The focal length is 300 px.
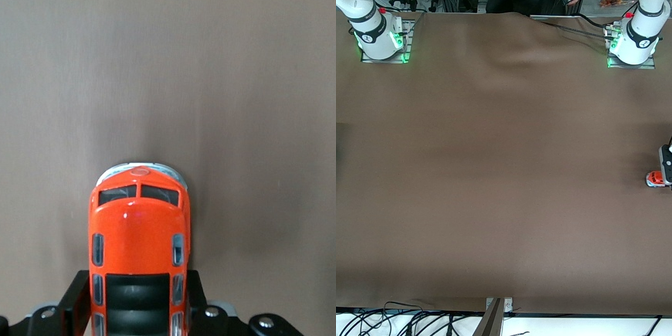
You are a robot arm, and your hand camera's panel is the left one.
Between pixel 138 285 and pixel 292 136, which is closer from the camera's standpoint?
pixel 138 285

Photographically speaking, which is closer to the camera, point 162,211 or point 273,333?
point 273,333

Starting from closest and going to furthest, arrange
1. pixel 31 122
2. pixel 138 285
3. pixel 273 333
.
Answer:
1. pixel 273 333
2. pixel 138 285
3. pixel 31 122

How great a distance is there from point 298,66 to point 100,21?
0.347 ft

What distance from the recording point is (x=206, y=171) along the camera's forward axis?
0.535ft

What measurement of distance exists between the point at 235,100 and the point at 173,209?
0.070m

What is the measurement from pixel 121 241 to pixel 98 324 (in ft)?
0.124

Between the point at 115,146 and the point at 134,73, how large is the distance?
0.130ft

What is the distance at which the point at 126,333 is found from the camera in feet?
0.395

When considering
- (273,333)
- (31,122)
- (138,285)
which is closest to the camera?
(273,333)

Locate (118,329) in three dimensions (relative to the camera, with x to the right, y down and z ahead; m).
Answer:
(-0.020, 0.067, 0.121)

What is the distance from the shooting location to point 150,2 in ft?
0.501

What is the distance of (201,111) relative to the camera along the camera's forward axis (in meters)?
0.160

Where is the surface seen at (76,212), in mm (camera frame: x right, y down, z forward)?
(-50, 25, 162)

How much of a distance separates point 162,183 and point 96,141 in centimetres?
4.9

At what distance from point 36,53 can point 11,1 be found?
0.093 feet

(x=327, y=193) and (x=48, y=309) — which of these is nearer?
(x=48, y=309)

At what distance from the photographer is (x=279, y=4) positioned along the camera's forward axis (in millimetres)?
156

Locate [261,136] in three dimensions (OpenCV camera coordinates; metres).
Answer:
(0.050, -0.017, 0.162)

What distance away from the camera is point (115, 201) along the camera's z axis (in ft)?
0.409

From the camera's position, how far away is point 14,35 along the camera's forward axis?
0.496ft

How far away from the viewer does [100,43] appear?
15.4 cm

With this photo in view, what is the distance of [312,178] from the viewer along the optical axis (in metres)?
0.166
